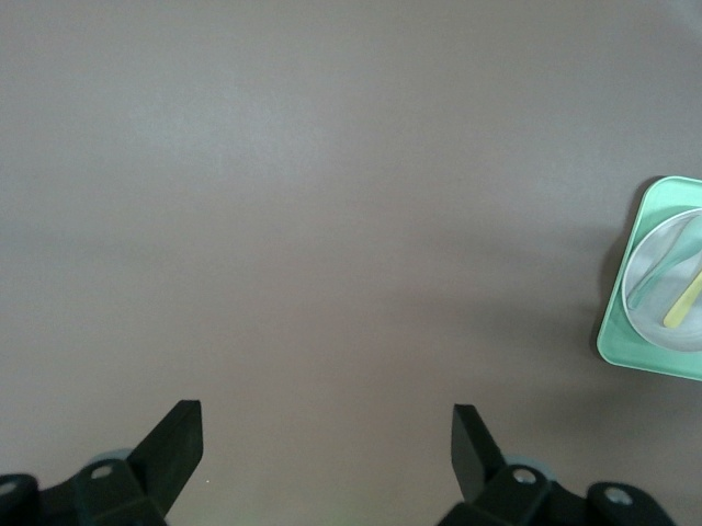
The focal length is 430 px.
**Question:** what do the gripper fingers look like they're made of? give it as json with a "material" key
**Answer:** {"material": "black plastic"}

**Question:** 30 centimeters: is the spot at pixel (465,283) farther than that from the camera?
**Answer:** Yes.

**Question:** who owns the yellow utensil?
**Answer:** i can't tell who owns it from a photo.

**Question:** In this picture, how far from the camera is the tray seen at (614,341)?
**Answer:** 59.0 centimeters.

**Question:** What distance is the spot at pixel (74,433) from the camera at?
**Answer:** 65.7 centimeters.

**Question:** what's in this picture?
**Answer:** a mostly bare greyish surface with a mint green tray at the right edge holding a pale round dish and a couple of utensils, plus two black gripper fingers at the bottom.

